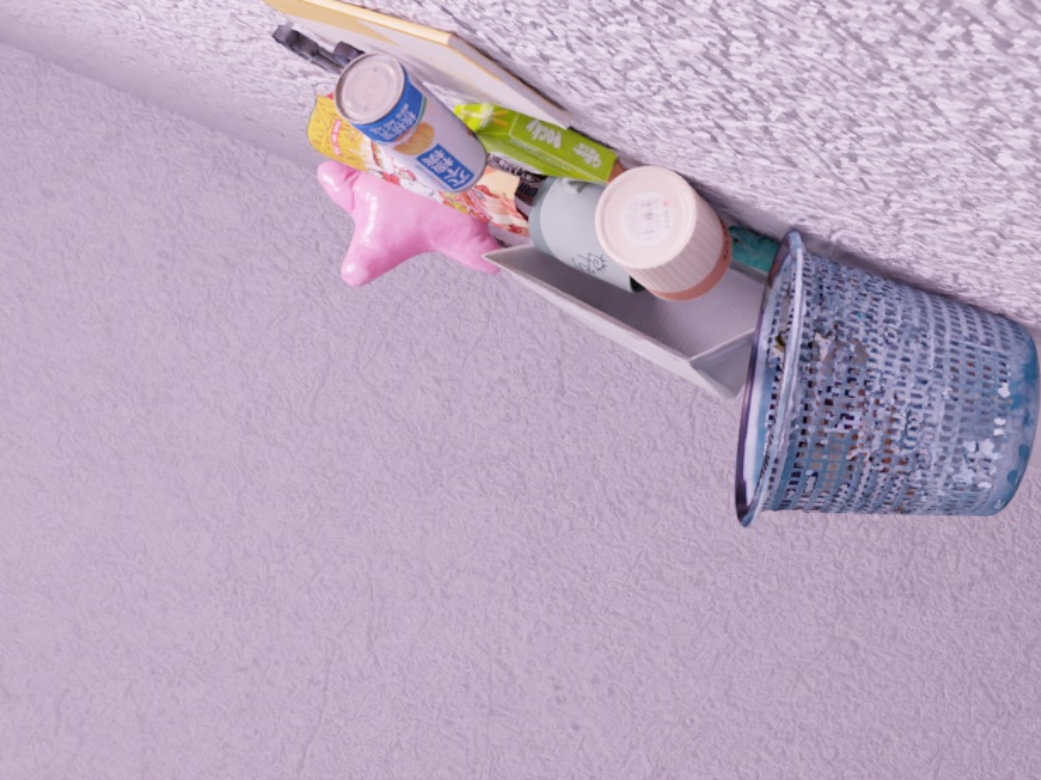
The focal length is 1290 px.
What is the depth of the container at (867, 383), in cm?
138.2
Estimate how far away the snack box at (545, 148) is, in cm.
99.2
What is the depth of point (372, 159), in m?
1.099
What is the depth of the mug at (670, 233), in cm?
98.2
